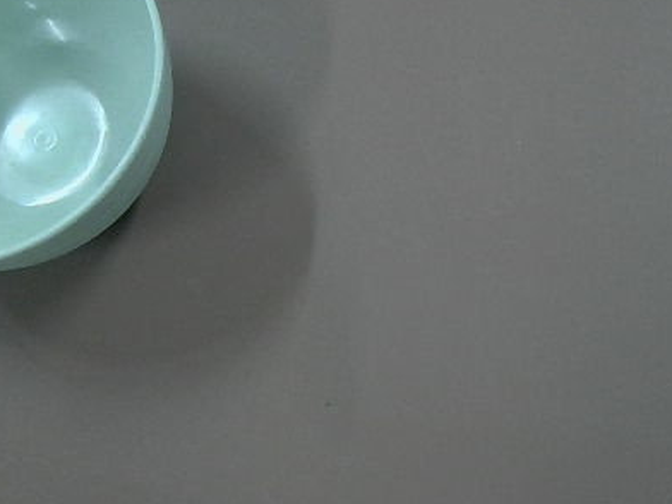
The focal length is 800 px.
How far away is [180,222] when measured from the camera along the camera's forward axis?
0.318 meters

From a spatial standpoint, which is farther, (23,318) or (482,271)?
(23,318)

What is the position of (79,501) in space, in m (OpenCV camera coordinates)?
(-0.092, 0.090, 0.292)

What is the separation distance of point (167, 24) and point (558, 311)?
0.197 metres

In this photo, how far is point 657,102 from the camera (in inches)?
11.93

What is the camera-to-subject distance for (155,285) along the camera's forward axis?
1.023 ft

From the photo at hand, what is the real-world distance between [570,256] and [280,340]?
0.369 ft

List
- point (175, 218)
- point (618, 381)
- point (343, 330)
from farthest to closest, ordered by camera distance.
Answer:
point (175, 218)
point (343, 330)
point (618, 381)

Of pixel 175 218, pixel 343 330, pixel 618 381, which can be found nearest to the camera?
pixel 618 381

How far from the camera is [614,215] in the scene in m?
0.293

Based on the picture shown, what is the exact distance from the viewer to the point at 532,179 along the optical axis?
0.990 ft

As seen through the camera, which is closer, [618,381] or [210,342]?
[618,381]

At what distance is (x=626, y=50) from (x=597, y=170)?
0.171ft

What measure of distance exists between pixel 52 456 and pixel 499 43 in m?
0.232

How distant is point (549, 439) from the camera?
10.78 inches

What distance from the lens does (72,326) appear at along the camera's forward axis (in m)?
0.312

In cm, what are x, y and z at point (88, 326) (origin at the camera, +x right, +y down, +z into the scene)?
(-9.3, 2.8, 31.1)

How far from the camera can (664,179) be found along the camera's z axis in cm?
29.4

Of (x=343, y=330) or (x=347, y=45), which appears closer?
(x=343, y=330)

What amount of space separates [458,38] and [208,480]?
7.72 inches

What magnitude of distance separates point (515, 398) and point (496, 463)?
0.079 ft

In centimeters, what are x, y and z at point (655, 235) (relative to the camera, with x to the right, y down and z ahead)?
(11.9, -0.6, 28.8)

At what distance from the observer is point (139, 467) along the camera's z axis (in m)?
0.293
